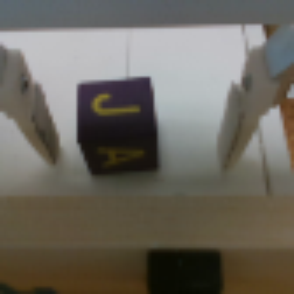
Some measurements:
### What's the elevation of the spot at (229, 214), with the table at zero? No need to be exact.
About 7 cm

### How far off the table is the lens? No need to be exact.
About 17 cm

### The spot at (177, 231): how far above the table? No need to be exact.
About 7 cm

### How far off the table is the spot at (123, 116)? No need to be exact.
About 3 cm

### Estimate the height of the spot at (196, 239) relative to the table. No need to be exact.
About 7 cm

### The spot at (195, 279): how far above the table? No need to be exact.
About 7 cm

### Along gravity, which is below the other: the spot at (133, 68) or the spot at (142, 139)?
The spot at (133, 68)

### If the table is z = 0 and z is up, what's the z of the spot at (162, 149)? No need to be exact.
About 0 cm

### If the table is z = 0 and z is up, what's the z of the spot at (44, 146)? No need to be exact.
About 2 cm

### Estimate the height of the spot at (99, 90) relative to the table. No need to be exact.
About 3 cm

